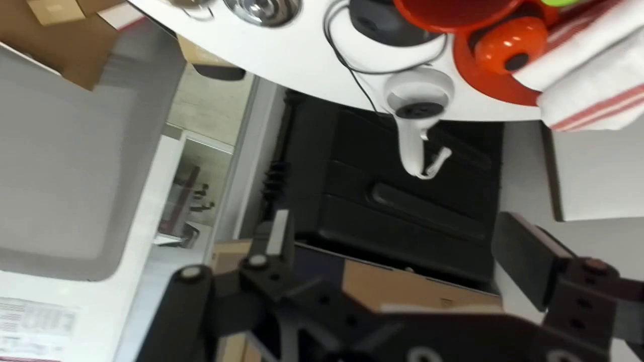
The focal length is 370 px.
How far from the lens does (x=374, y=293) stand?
0.800 meters

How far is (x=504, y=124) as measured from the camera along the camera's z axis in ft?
3.467

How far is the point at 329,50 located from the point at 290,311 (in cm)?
42.7

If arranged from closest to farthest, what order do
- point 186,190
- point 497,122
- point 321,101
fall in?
1. point 321,101
2. point 497,122
3. point 186,190

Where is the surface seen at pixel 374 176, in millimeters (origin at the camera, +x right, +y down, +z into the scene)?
(122, -12, 853)

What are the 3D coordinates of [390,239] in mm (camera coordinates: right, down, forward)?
(156, 132, 842)

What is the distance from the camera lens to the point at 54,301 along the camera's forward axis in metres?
1.966

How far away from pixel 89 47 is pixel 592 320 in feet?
2.826

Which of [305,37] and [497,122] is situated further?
[497,122]

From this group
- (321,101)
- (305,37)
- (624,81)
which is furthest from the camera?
(321,101)

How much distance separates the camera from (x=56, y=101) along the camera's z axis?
0.715 m

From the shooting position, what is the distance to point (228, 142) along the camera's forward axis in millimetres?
3028

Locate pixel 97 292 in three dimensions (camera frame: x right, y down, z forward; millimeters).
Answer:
(-1258, 624, 2078)

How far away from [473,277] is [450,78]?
2.094 ft

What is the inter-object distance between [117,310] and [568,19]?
2425 mm

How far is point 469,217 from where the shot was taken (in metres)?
0.962

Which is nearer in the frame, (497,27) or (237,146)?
(497,27)

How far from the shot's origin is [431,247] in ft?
2.932

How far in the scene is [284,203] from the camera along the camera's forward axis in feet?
3.089

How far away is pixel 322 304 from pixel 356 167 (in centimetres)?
75.5

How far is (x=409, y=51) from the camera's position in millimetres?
441

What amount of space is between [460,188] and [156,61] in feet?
2.551

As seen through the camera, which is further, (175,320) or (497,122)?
(497,122)
